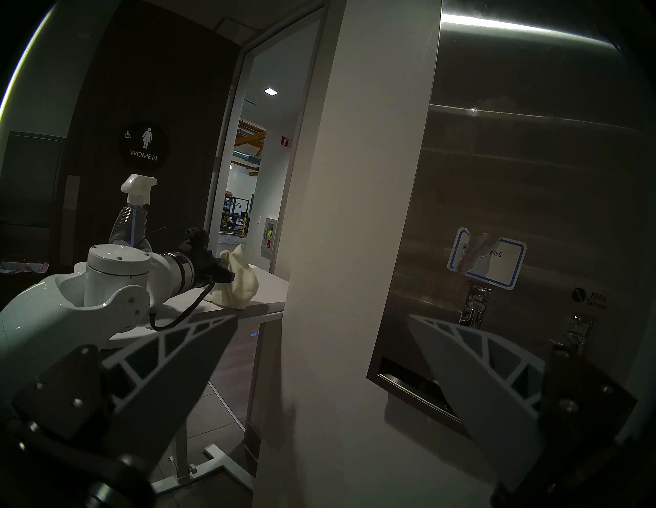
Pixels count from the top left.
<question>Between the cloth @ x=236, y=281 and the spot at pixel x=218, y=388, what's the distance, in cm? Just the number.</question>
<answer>155</answer>
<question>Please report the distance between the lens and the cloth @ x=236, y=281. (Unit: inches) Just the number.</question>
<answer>21</answer>
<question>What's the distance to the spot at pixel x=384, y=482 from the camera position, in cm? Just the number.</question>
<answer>40</answer>
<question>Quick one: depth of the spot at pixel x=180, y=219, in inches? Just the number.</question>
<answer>63</answer>
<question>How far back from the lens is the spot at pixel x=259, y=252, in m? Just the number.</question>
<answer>4.03</answer>
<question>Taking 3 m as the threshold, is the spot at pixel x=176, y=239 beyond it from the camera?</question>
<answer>no</answer>
